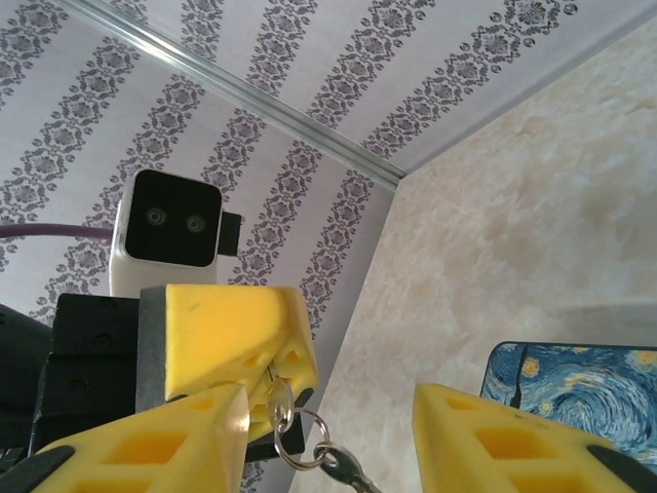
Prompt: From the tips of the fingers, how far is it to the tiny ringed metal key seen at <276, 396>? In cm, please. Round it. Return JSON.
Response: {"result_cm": 4}

